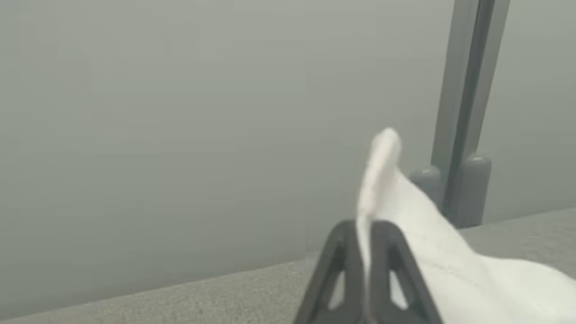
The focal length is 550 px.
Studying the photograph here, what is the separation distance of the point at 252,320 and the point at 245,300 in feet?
0.052

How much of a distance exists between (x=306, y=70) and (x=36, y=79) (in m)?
0.227

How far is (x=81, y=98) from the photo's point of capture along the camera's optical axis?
1.623ft

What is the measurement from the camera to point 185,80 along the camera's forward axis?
0.506 metres

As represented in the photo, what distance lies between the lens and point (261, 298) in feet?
0.887

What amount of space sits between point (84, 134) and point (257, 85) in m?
0.158

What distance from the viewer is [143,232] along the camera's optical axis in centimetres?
57.3

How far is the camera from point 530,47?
57.6 centimetres

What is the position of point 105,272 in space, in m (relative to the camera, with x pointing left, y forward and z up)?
(0.182, 0.584, -0.113)

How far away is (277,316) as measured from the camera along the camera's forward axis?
25.9 centimetres

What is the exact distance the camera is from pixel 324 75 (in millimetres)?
531

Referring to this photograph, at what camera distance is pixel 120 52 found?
48.3 cm

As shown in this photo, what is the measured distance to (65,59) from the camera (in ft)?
1.563

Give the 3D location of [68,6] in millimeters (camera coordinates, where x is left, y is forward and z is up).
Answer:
(166, 457, 120)

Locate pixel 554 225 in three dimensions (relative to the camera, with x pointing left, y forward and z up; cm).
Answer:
(-16.8, 31.8, -3.9)

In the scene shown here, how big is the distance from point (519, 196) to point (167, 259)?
1.476 feet
